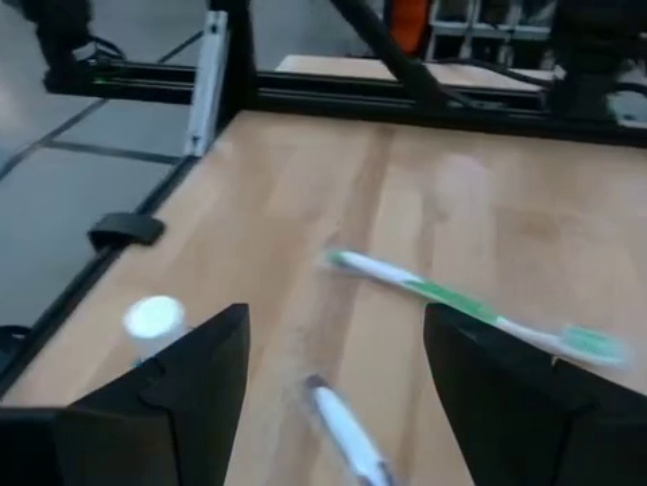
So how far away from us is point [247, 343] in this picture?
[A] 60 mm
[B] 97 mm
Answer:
[B] 97 mm
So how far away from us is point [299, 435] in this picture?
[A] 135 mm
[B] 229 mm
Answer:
[B] 229 mm
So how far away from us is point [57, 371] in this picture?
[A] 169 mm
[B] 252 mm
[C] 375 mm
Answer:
[B] 252 mm
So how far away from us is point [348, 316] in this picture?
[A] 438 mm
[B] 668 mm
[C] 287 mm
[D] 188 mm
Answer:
[C] 287 mm
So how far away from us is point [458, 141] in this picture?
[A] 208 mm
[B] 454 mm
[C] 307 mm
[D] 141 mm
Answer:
[B] 454 mm
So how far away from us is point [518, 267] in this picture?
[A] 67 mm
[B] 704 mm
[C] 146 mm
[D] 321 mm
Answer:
[D] 321 mm
